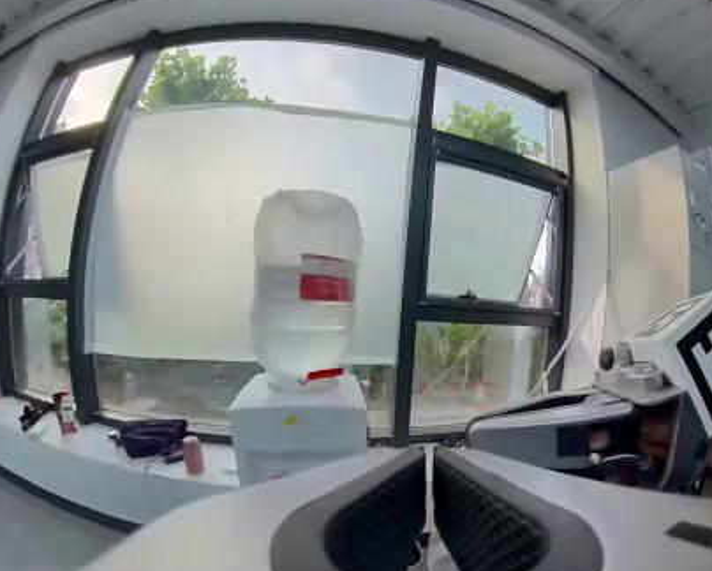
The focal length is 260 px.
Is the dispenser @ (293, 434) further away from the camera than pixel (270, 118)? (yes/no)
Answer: No
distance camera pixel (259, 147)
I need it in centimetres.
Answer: Around 127.1cm
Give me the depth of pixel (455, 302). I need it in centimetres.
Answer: Around 120.0cm
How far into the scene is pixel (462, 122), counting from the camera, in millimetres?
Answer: Around 1304mm
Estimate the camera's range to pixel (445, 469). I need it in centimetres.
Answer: Around 8.3cm
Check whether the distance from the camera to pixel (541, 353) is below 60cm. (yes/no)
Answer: No
